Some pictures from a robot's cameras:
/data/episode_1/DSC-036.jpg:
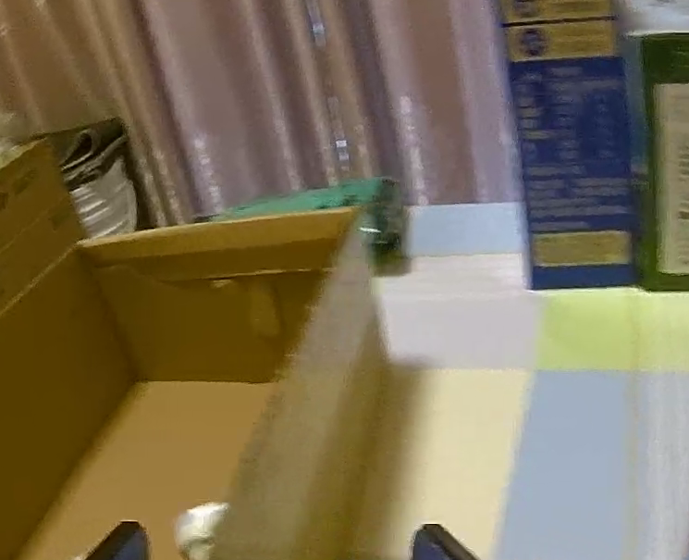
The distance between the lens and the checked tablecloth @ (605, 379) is 42.5 centimeters.
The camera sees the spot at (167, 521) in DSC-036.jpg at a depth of 38.4 centimeters.
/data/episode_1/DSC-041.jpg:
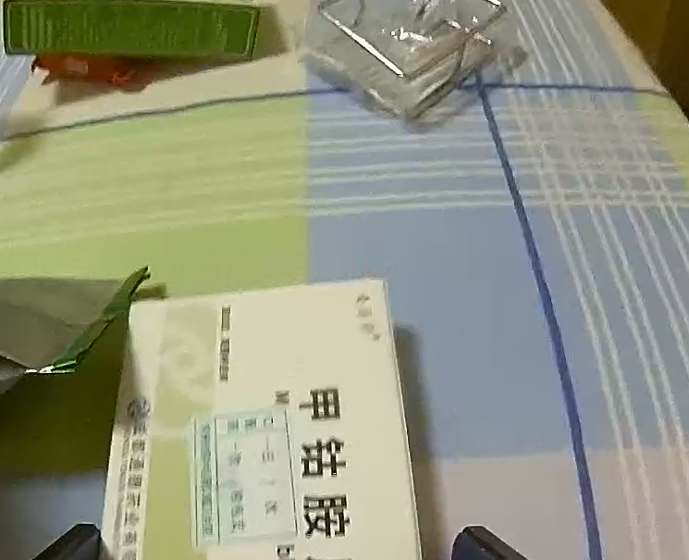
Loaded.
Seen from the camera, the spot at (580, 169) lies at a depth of 25.1 centimeters.
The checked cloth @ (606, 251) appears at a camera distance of 22.3 centimeters.
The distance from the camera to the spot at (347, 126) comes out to 27.2 centimeters.
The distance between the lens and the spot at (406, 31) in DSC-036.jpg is 139.6 centimeters.
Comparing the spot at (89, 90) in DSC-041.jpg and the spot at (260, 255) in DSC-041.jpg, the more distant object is the spot at (89, 90) in DSC-041.jpg.
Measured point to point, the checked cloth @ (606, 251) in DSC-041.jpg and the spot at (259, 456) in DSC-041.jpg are 14.5 centimeters apart.
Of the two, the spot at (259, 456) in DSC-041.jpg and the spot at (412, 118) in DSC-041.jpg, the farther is the spot at (412, 118) in DSC-041.jpg.
